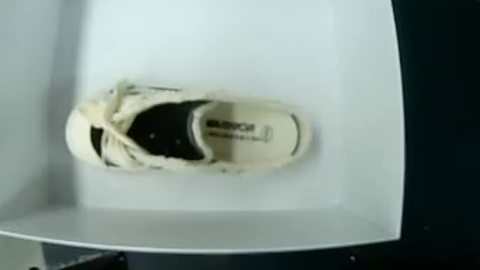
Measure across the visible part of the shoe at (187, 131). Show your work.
Real span: about 7.3 cm
Edges: (183, 171), (192, 92)
Span in the image = sqrt((192 - 183)^2 + (171 - 92)^2) = 80 px
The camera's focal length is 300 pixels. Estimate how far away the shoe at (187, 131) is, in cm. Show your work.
Distance from the camera = focal length * real span / span in the image = 300 * 7.3 / 80 = 27.4 cm
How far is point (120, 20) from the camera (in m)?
0.342
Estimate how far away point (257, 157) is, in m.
0.315
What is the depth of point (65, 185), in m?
0.343
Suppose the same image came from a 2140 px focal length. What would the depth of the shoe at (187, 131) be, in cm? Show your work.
Distance from the camera = focal length * real span / span in the image = 2140 * 7.3 / 80 = 195.3 cm
